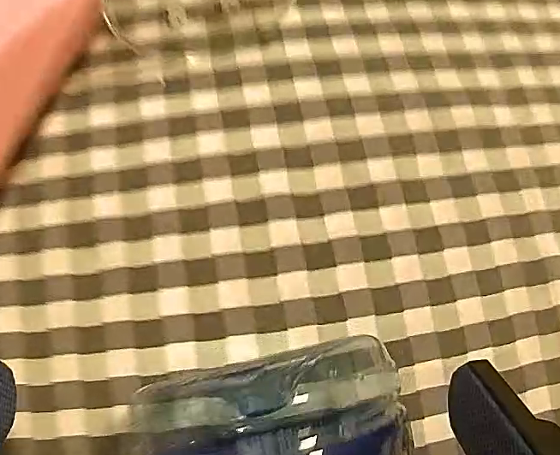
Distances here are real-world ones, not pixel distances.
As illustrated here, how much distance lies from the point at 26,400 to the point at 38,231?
0.061 metres

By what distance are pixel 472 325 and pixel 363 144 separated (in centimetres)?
7.8

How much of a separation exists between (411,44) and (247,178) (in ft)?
0.312

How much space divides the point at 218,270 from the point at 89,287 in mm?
45

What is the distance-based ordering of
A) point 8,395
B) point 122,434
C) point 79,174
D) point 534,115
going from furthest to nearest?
point 534,115 → point 79,174 → point 122,434 → point 8,395

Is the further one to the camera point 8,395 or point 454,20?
point 454,20

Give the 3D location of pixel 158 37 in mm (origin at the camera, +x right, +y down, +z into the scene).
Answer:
(-50, -80, 207)

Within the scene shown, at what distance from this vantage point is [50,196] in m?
0.182

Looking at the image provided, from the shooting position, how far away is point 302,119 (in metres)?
0.198

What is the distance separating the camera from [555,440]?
0.081m

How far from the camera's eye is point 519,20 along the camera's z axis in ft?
0.731

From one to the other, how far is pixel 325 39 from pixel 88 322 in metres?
0.146

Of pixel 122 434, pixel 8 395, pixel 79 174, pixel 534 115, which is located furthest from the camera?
pixel 534 115

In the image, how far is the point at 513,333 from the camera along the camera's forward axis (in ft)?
0.578

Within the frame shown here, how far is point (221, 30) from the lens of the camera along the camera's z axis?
0.210 metres

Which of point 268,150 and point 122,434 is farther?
point 268,150

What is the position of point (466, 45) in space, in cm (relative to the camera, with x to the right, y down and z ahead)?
(8.4, -8.0, 21.5)

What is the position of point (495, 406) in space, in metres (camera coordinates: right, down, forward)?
(0.043, 0.035, 0.094)

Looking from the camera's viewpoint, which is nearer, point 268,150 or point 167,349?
point 167,349

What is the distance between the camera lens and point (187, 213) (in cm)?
18.4

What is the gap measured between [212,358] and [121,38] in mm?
137

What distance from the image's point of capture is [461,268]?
18.3 centimetres

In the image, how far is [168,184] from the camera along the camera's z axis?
187mm
